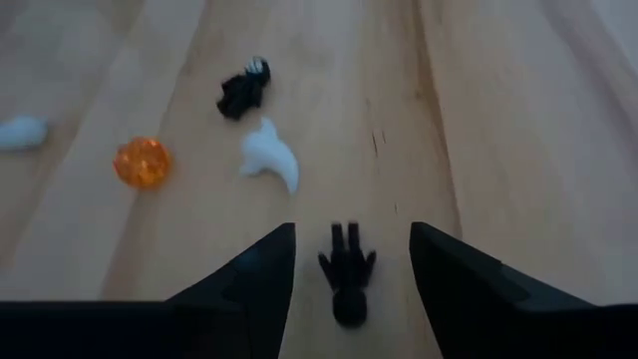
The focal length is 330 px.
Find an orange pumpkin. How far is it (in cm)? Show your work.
Position in the image: (142, 164)
Opposite edges: (118, 149), (167, 176)
Apparent span = √((167 − 118)² + (176 − 149)²) = 56 px
Real span ≈ 2.6 cm
Distance = focal length × real span ÷ apparent span = 330 × 2.6 ÷ 56 = 15.3 cm
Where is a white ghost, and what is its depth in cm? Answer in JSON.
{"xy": [269, 154], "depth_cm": 14.4}
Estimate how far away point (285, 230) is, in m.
0.10
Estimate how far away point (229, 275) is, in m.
0.07
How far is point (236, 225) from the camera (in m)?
0.14
